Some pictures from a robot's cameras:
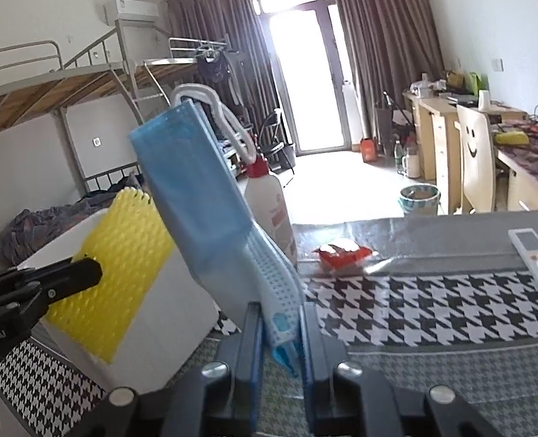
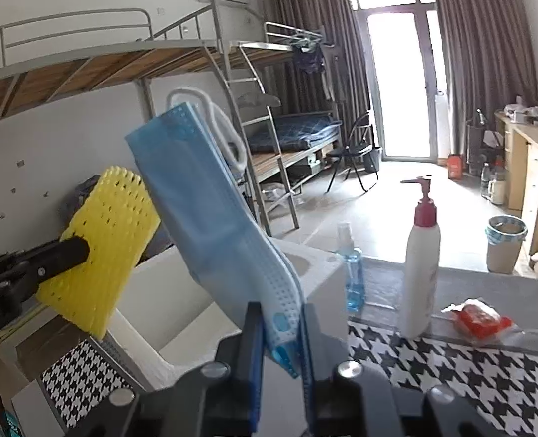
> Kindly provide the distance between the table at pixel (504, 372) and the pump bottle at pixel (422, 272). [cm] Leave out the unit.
16.4
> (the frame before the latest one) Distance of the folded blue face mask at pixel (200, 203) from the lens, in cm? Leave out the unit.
12.1
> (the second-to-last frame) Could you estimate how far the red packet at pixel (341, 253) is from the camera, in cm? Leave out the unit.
40.5
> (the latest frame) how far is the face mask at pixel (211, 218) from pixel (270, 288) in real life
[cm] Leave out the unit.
3.6
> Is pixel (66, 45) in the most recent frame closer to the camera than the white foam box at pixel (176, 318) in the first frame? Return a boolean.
False
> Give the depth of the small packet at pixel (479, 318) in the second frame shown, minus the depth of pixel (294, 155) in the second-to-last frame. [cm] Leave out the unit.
-333.5
